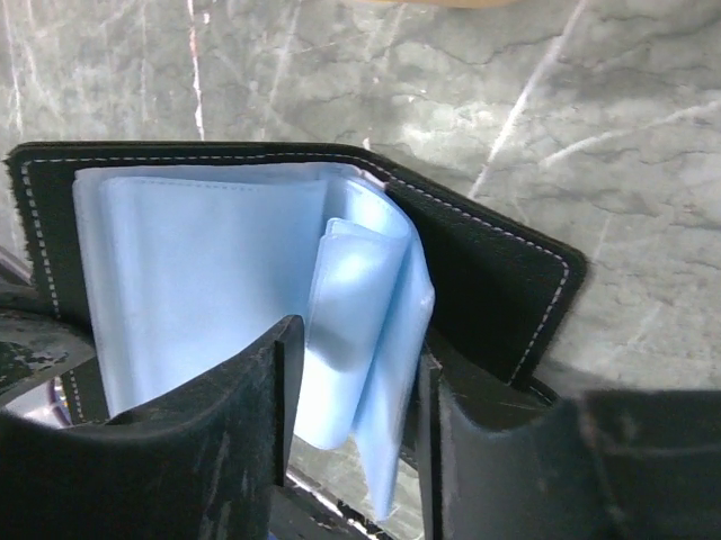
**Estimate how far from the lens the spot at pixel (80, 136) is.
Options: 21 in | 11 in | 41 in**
11 in

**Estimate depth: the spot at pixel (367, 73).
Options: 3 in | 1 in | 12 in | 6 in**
6 in

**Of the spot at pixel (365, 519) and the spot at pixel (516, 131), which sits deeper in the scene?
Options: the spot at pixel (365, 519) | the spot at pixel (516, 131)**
the spot at pixel (365, 519)

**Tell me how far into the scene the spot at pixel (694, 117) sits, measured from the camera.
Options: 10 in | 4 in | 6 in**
4 in

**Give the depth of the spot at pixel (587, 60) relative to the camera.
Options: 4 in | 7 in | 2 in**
4 in

